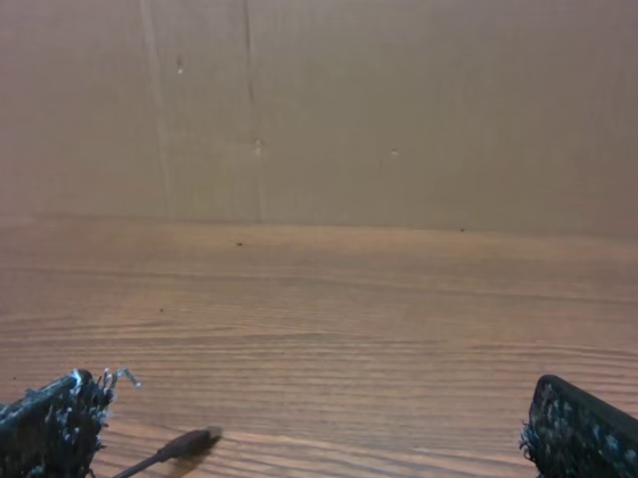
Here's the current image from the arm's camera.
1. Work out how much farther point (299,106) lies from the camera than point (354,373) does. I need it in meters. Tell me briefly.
It's 0.222 meters deeper.
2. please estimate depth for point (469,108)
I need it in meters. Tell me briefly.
Roughly 0.555 meters.
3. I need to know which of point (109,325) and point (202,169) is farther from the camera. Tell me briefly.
It's point (202,169).
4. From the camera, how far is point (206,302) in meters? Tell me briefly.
Close to 0.466 meters.
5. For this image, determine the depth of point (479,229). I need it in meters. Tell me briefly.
Approximately 0.616 meters.
